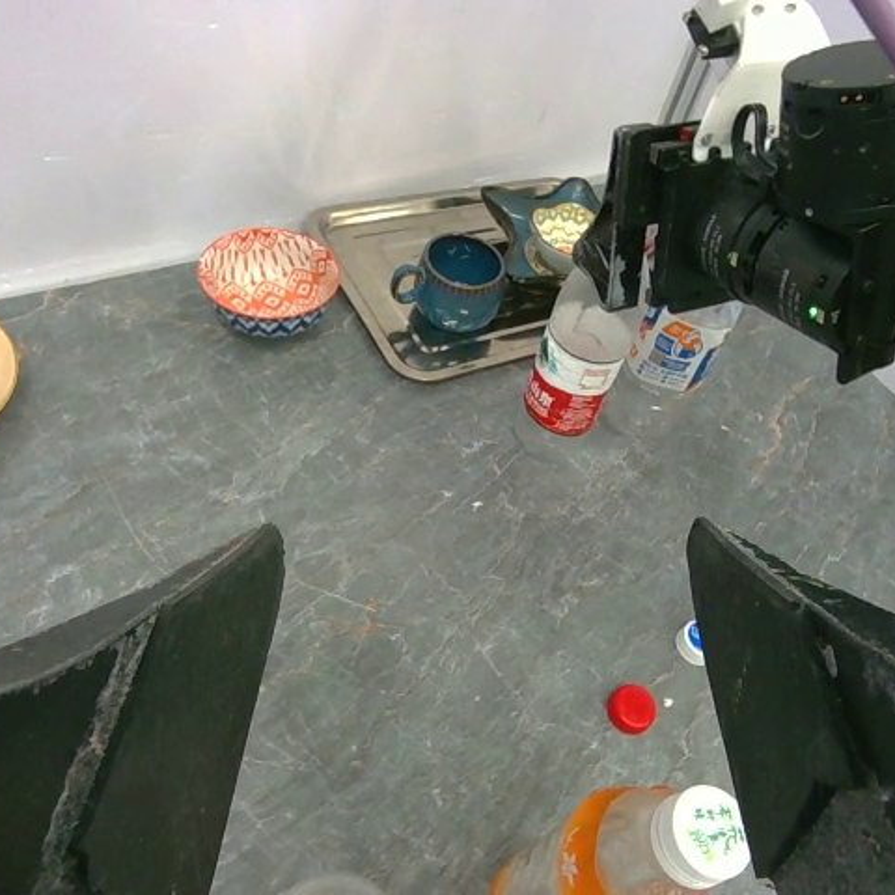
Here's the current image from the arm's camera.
Question: Could you estimate how far the red cap seen at (629, 707) is from the fingertips of the gripper in cm? Format: JSON
Answer: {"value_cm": 39.0}

